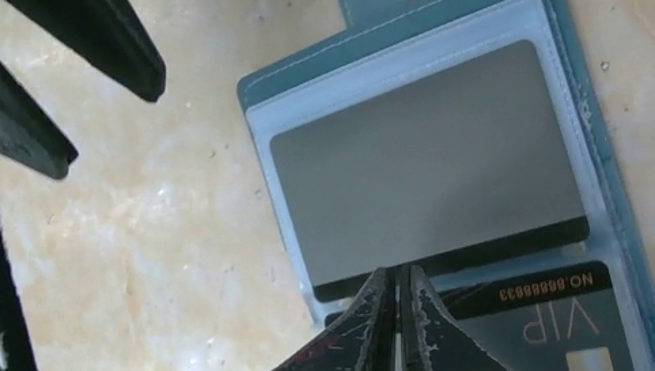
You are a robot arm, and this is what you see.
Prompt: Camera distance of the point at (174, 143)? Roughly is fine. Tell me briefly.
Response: Looks like 9 in.

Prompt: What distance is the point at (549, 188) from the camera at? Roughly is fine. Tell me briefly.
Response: About 6 in from the camera.

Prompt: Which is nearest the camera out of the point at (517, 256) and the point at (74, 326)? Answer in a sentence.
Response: That would be the point at (517, 256).

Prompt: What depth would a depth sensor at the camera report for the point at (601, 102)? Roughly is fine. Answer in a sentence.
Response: It's 6 in away.

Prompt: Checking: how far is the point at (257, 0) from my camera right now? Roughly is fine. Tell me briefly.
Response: 8 in from the camera.

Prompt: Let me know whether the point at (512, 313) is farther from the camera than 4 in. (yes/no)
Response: yes

